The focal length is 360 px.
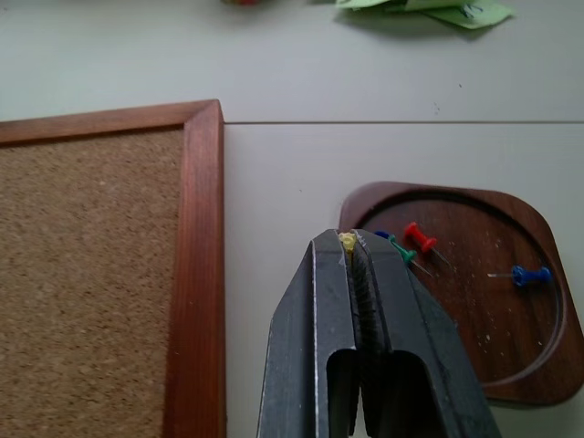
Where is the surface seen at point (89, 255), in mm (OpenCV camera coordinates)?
(-86, 16, 156)

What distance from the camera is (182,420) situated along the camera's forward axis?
0.120 m

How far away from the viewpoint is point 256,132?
20.7cm

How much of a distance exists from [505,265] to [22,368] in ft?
0.656

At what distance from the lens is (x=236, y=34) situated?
264 millimetres

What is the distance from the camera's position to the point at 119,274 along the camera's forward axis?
0.150m

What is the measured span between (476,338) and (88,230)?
17.3cm

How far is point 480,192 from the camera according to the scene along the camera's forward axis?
0.177 meters

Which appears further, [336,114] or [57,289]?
[336,114]

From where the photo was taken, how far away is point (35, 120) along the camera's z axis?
201 millimetres

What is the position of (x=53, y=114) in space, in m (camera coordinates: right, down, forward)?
(-0.138, -0.062, 0.210)

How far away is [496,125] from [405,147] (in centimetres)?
6.2

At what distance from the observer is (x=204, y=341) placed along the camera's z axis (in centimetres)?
13.3

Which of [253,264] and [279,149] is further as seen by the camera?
[279,149]

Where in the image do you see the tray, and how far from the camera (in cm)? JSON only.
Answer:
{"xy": [512, 366], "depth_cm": 13.6}

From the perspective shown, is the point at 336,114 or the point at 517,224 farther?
the point at 336,114

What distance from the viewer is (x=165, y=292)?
0.480ft

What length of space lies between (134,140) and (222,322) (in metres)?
0.114

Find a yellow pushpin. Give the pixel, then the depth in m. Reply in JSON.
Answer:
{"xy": [348, 241], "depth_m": 0.086}
